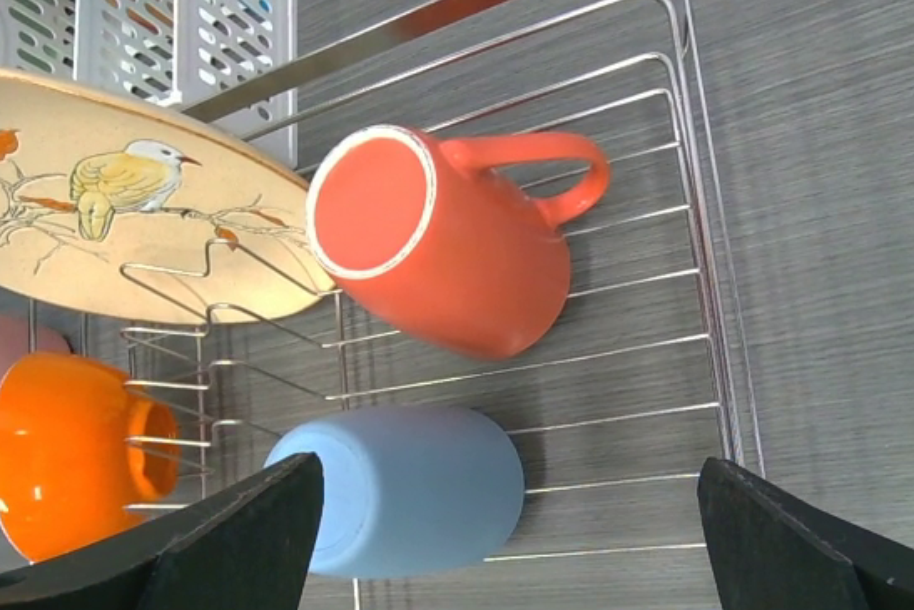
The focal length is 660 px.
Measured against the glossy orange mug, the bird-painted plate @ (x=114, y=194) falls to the left in the image.
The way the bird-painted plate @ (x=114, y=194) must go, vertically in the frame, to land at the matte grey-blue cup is down.
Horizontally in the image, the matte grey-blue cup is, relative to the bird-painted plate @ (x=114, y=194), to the right.
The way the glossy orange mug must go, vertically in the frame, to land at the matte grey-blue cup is down.
